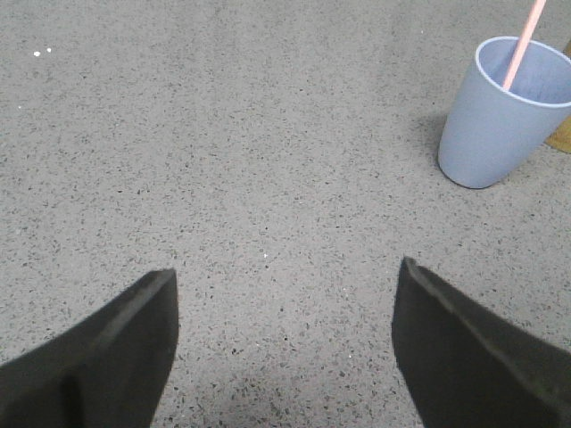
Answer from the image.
Find the distance between the surface at [195, 114] and the camera. I need it in inches. Just the number.
Answer:
15.7
Find the distance between the surface at [316, 342] and the camera. I need it in inches. Just the number.
Answer:
11.2
Find the distance between the surface at [508, 254] and the camera. I need it in inches. Just the number.
Answer:
13.4
Find the distance between the surface at [187, 61] and the camera. I need it in inches. Just the number.
Answer:
17.5
Find the distance between the surface at [507, 214] and the camera. I need it in inches. Just the number.
Answer:
14.3
Find the distance between the surface at [273, 395] and the camera. I need it in inches. Just the number.
Answer:
10.3
